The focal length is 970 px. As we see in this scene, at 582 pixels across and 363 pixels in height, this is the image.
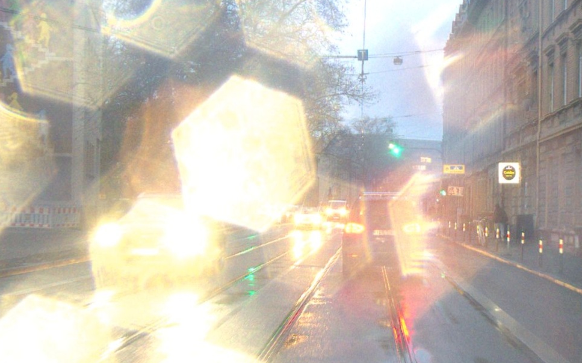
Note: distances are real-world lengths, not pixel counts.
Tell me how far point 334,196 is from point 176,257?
145 inches

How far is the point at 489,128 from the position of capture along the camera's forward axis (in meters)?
60.7

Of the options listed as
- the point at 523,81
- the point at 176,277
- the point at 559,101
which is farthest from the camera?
the point at 523,81

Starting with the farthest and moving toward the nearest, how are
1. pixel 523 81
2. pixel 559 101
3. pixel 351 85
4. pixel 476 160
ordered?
pixel 476 160 → pixel 523 81 → pixel 559 101 → pixel 351 85

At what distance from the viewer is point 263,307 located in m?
14.5

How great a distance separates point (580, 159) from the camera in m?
33.1

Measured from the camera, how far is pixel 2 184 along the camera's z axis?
45.8 m

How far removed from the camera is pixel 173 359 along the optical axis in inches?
368

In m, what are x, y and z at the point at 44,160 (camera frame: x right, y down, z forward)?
(-11.21, -0.89, 46.14)

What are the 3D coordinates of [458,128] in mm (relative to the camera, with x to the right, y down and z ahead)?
(10625, -3238, 60985)

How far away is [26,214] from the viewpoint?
42964mm

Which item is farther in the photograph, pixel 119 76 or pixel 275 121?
pixel 119 76

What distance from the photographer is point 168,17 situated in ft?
130

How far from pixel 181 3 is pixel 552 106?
15365 millimetres

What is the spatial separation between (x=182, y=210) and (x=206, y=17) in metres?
28.4

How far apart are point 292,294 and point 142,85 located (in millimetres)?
21966

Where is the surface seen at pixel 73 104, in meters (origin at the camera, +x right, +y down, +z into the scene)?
(-9.99, -3.38, 46.29)

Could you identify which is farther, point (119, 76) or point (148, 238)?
point (119, 76)

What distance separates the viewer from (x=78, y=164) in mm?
46284

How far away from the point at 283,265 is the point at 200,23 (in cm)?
2816

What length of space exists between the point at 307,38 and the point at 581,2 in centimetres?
1031

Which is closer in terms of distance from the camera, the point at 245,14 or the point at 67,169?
the point at 245,14

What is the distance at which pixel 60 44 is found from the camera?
1823 inches
